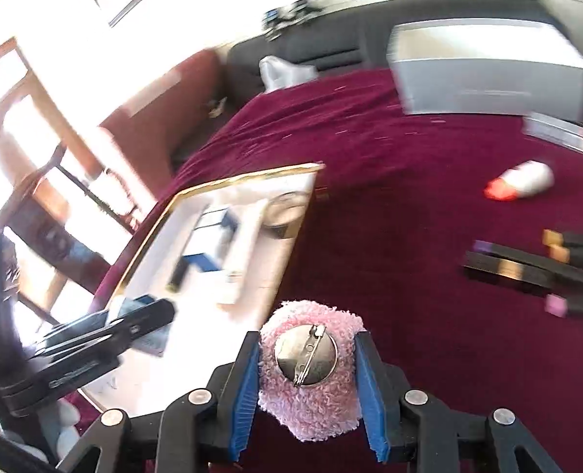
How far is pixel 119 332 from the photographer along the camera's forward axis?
158mm

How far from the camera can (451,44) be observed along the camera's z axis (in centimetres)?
40.2

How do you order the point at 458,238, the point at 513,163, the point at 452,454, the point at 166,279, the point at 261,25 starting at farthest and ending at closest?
the point at 261,25
the point at 166,279
the point at 513,163
the point at 458,238
the point at 452,454

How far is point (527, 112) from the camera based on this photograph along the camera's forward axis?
30.2cm

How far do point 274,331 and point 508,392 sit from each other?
0.166 metres

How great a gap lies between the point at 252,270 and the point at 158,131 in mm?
1346

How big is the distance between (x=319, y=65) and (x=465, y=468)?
155.7 centimetres

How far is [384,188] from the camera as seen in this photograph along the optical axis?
320 mm

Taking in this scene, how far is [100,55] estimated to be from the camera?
5.976 feet

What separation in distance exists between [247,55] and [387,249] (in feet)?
5.240

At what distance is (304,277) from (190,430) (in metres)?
0.222

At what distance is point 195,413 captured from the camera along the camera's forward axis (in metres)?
0.066

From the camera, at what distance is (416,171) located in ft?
1.043

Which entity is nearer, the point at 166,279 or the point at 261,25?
the point at 166,279

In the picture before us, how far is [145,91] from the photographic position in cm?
126.0

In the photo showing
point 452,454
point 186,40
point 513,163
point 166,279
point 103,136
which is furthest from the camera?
point 186,40

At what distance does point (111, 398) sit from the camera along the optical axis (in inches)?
10.33

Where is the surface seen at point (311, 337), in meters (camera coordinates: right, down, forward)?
(0.007, 0.037, 0.106)

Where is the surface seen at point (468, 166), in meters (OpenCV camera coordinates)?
(0.200, -0.085, 0.293)

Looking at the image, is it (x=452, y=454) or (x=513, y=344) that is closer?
(x=452, y=454)

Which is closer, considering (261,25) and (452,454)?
(452,454)

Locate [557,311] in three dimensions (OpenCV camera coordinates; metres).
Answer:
(0.196, 0.049, 0.151)

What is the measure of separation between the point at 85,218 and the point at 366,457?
2.672 m
